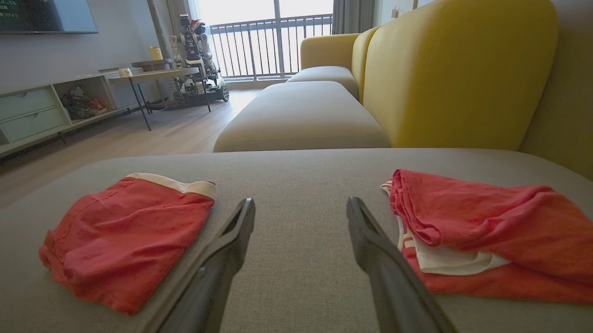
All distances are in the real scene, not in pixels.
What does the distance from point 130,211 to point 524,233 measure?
16.22 inches

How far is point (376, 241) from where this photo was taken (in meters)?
0.082

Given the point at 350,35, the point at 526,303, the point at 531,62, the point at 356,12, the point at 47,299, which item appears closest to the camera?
the point at 526,303

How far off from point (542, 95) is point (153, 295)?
0.836m

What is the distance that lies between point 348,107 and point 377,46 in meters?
0.446

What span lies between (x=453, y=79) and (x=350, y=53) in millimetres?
2317

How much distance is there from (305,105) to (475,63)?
0.583 metres

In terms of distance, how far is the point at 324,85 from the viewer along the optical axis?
54.93 inches

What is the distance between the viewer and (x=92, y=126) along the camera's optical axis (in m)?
2.296

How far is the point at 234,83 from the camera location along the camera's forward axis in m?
3.813

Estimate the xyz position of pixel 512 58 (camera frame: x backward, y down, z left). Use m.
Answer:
(-0.476, -0.278, -0.473)

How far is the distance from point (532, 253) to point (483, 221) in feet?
0.146

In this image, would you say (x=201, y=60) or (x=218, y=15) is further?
(x=218, y=15)

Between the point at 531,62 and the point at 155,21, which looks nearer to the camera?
the point at 531,62

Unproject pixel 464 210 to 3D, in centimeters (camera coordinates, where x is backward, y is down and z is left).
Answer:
(-23.9, 2.7, -17.8)

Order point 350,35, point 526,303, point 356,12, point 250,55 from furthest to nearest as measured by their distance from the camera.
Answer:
point 250,55 > point 356,12 > point 350,35 > point 526,303

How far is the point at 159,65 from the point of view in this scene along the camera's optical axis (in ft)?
8.744

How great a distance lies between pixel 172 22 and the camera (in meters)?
3.169

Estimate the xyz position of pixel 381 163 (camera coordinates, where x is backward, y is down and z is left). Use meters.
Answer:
(-0.405, -0.038, -0.150)

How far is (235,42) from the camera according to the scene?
12.161ft

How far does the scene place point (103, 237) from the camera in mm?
240

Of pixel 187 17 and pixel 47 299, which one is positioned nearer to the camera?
pixel 47 299

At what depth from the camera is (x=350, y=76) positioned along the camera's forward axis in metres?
1.821
